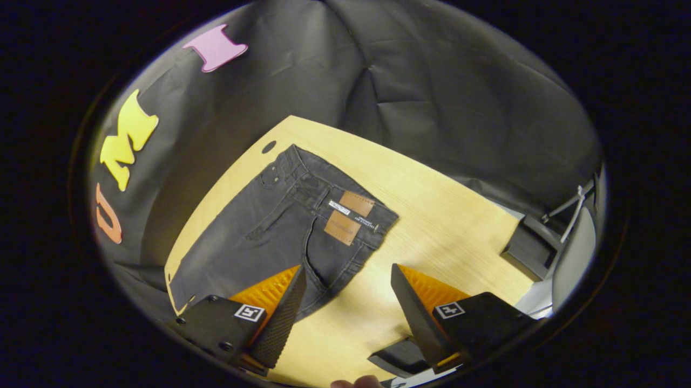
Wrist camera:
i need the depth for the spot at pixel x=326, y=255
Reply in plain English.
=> Relative to the camera, the spot at pixel x=326, y=255 sits at a depth of 177mm.
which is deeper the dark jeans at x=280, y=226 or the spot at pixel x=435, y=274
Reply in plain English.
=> In this photo, of the dark jeans at x=280, y=226 and the spot at pixel x=435, y=274, the more distant one is the dark jeans at x=280, y=226.
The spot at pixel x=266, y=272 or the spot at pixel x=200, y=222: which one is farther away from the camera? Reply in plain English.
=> For the spot at pixel x=266, y=272 versus the spot at pixel x=200, y=222, the deeper object is the spot at pixel x=200, y=222.
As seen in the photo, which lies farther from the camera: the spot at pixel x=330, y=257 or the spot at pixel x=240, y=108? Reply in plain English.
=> Of the spot at pixel x=330, y=257 and the spot at pixel x=240, y=108, the one sitting further away is the spot at pixel x=240, y=108.
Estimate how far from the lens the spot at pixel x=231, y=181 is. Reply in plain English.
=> In this image, the depth of the spot at pixel x=231, y=181 is roughly 405mm.
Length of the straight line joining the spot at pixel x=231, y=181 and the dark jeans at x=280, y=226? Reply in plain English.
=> Measured point to point, the spot at pixel x=231, y=181 and the dark jeans at x=280, y=226 are 307mm apart.
